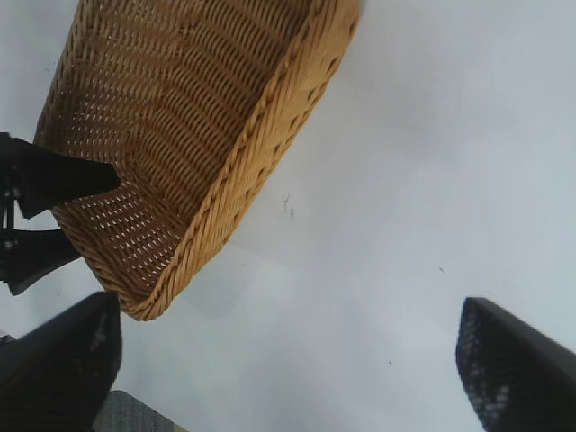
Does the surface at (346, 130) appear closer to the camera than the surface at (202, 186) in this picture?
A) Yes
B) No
A
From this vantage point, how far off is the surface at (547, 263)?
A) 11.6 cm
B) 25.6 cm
B
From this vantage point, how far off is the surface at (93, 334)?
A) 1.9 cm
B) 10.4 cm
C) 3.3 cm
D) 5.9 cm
B
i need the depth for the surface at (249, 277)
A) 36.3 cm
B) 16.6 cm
A
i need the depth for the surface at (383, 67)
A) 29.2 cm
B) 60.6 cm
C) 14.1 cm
A
